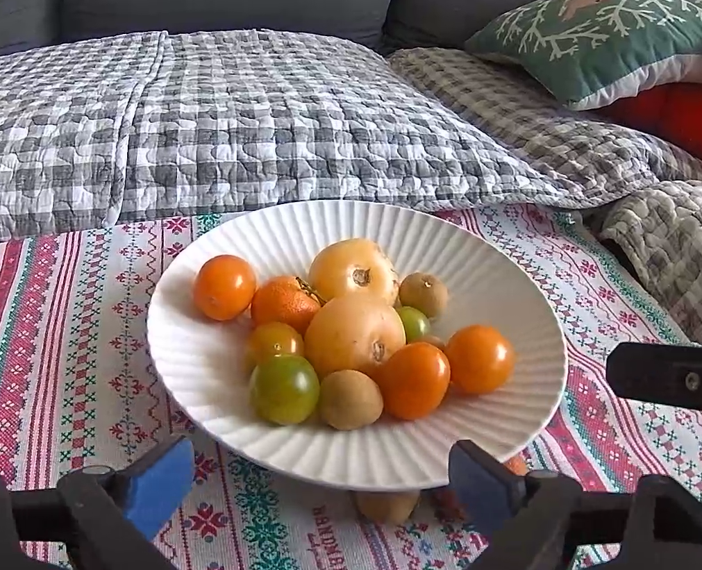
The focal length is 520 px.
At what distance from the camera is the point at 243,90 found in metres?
0.460

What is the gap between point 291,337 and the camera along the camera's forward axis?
0.233 metres

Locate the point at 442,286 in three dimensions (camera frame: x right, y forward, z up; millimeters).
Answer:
(52, 291, 0)

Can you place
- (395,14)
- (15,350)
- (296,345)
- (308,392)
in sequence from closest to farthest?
(308,392) < (296,345) < (15,350) < (395,14)

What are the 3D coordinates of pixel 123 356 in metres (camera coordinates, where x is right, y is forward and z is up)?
(-0.122, 0.257, -0.037)

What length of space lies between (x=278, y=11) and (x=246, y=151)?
1.649ft

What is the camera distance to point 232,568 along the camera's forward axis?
18.2 cm

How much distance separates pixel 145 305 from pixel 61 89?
305mm

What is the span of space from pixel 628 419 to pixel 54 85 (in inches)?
23.15

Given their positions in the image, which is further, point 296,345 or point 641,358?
point 296,345

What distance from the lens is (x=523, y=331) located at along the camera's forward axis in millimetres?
271

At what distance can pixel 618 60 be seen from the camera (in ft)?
1.590

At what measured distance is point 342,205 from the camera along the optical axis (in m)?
0.344

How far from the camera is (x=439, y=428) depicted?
0.735ft

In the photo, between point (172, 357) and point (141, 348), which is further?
point (141, 348)

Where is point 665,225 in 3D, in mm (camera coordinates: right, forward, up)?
(277, 392, 57)

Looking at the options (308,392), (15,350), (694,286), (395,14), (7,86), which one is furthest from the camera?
(395,14)

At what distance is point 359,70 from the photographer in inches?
24.68

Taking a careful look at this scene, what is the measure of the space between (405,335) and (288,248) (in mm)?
104

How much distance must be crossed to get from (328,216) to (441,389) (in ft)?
0.512

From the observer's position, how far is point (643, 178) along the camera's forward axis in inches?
17.17

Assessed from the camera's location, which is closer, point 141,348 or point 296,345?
point 296,345

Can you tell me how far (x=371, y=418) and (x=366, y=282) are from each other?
86mm
